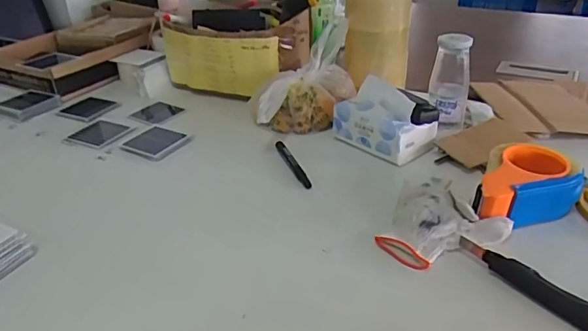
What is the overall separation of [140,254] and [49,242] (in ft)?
0.407

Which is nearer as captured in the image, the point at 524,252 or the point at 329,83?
the point at 329,83

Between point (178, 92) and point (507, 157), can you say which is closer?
point (507, 157)

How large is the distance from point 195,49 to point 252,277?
448mm

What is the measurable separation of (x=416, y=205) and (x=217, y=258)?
0.291 meters

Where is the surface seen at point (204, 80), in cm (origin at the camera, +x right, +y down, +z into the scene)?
(-17.4, -16.6, 94.3)

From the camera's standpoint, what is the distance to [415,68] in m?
1.071

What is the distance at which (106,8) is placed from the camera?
1.316 metres

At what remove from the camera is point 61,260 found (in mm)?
682

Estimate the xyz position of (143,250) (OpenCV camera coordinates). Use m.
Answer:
(-0.217, 0.122, 0.697)

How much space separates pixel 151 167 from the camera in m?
0.736

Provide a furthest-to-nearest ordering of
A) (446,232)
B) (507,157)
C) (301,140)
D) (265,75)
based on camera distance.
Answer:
(265,75)
(301,140)
(507,157)
(446,232)

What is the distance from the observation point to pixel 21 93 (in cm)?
101.0

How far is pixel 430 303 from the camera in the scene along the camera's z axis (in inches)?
20.51

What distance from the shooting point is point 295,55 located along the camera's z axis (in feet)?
3.096

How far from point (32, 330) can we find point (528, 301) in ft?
2.069

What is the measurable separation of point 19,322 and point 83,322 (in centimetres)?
8.1

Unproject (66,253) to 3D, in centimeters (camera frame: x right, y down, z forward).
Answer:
(-32.2, 12.4, 68.3)

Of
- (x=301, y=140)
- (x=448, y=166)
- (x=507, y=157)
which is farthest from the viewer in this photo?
(x=301, y=140)

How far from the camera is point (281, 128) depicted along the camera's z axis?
2.677ft

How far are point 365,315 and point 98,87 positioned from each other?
0.745 m

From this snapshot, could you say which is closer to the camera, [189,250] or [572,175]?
[572,175]

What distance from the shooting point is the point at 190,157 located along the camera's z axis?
760 millimetres
